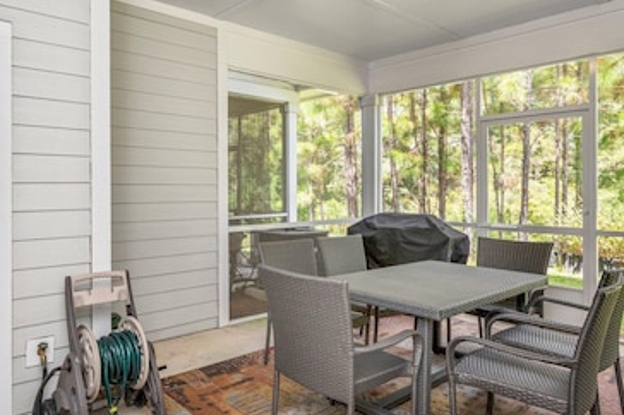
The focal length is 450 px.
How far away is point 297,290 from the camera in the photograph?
2.24m

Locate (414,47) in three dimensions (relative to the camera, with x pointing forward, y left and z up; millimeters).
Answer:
(5394, -1134, 1879)

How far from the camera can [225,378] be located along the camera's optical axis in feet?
10.5

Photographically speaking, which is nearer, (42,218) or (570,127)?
(42,218)

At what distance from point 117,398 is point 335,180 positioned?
392 centimetres

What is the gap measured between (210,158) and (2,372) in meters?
2.46

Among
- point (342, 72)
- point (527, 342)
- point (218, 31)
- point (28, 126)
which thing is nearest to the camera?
point (28, 126)

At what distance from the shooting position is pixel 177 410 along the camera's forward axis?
8.82 feet

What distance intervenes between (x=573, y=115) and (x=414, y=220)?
1.76 meters

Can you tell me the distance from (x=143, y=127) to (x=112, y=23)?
2.87 ft

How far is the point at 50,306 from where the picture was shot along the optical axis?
7.76 feet

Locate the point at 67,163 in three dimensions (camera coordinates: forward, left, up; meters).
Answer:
(2.39, 1.40, 0.25)

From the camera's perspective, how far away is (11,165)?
7.09 ft

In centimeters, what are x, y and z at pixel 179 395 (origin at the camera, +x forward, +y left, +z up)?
(289, 87, -119)

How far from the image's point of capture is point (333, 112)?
583 centimetres

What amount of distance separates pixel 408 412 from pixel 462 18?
11.5 ft

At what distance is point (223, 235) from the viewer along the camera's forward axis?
14.1ft

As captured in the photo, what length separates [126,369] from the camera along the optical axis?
2277 millimetres

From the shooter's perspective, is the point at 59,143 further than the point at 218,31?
No

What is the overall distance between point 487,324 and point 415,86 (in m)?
3.20

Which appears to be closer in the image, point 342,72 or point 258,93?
point 258,93

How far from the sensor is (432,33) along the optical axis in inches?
193

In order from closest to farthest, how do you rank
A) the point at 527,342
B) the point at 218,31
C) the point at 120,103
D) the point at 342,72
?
1. the point at 527,342
2. the point at 120,103
3. the point at 218,31
4. the point at 342,72
